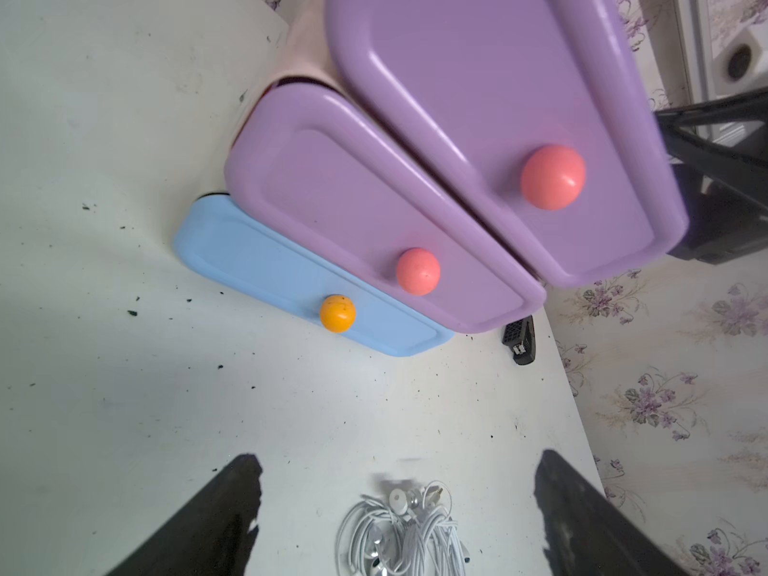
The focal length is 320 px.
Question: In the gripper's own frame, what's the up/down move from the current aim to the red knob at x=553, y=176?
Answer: Up by 6.6 centimetres.

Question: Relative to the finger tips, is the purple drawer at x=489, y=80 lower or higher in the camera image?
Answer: Higher.

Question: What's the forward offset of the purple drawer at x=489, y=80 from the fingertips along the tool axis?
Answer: ~7.0 centimetres.

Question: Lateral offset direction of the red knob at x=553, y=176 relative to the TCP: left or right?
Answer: Right.

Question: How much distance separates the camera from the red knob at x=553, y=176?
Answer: ~12.6 centimetres.

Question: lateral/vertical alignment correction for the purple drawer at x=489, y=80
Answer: Right by 3.2 centimetres, up by 9.6 centimetres.

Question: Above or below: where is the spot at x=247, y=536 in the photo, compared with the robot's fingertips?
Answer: Below.

